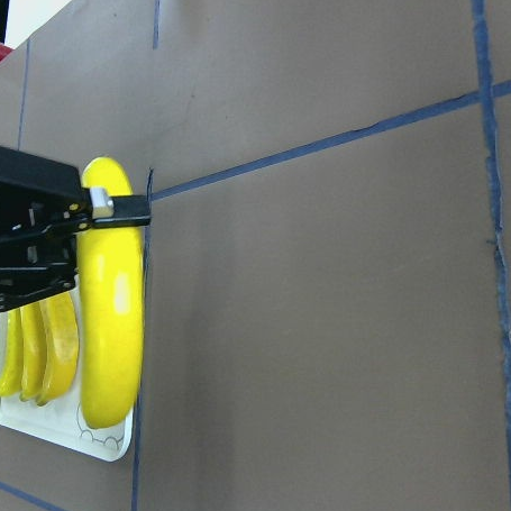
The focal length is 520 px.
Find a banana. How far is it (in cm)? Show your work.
Pixel: (7, 385)
Edges: (4, 396), (20, 320)
Apparent span = √((20 − 4)² + (396 − 320)²) = 78 px
Actual span ≈ 12.2 cm
Depth = focal length × actual span / apparent span = 520 × 12.2 / 78 = 81.3 cm
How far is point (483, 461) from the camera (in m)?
0.34
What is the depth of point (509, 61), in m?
0.37
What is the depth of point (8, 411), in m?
0.83
